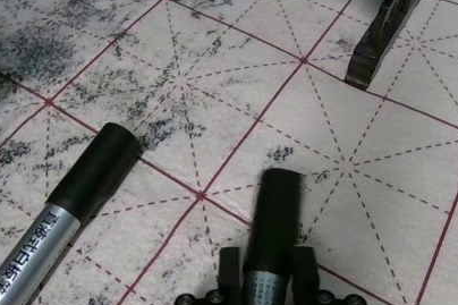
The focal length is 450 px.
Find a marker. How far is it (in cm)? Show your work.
Pixel: (98, 171)
Edge pixels: (9, 255), (41, 280)
Size in the image = sqrt((41 - 9)^2 + (280 - 255)^2) = 41 px
Actual size ≈ 1.6 cm
Depth = focal length * actual size / size in the image = 450 * 1.6 / 41 = 17.6 cm
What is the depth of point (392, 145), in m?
0.219
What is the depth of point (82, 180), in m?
0.191
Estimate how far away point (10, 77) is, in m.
0.246
